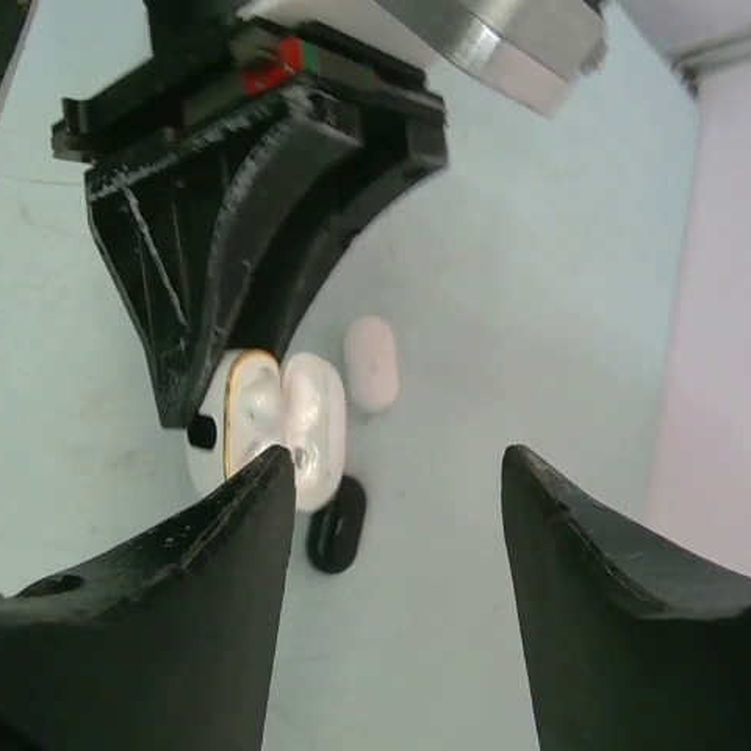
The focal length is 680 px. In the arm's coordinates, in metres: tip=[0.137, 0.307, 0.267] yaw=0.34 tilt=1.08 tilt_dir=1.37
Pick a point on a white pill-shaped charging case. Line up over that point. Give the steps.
White pill-shaped charging case: at (274, 406)
Going straight down, the gripper lands at: (185, 427)
Offset right in the picture: about 0.018 m
Offset up in the picture: about 0.007 m
Picture right, in the arm's axes = (cos(yaw), sin(yaw)) = (cos(0.34), sin(0.34)) = (0.943, 0.333)
Picture up, in the arm's axes = (-sin(yaw), cos(yaw)) = (-0.333, 0.943)
Move = offset right * picture right + offset up * picture up = 0.018 * (0.943, 0.333) + 0.007 * (-0.333, 0.943) = (0.015, 0.013) m
Goal = tip + move = (0.137, 0.307) + (0.015, 0.013) = (0.152, 0.320) m
Length of the move = sqrt(0.015^2 + 0.013^2) = 0.01985 m
Lined up before moving (within 0.02 m)? 0.01985 < 0.02, so yes
